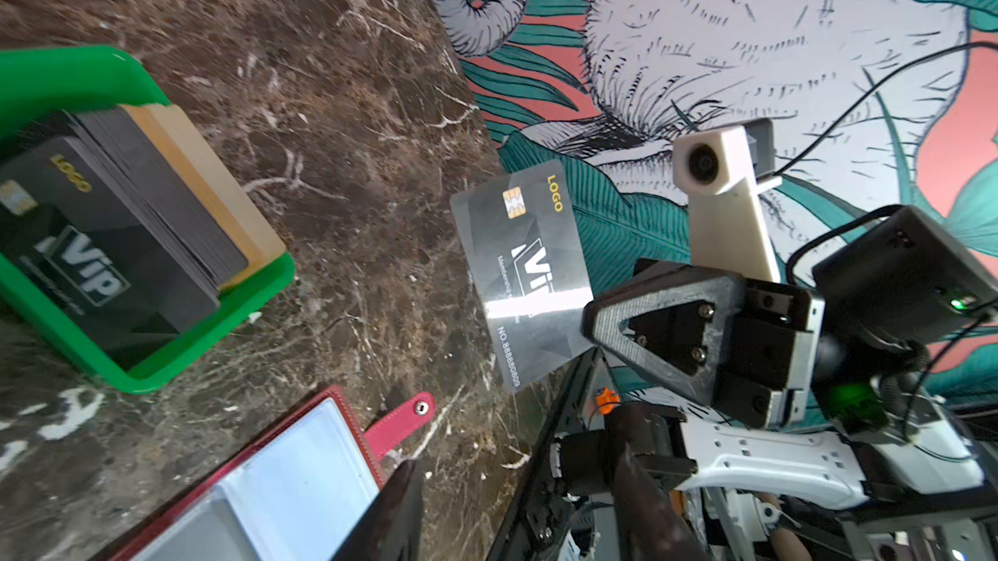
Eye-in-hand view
In real life, the dark grey plastic VIP card @ (x=516, y=223) is about eight centimetres long.
Along the camera's viewing axis, the dark grey plastic VIP card @ (x=516, y=223) is seventeen centimetres out.
The segment joining the dark grey plastic VIP card @ (x=516, y=223) and the green tray @ (x=79, y=81) has a length of twenty-one centimetres.
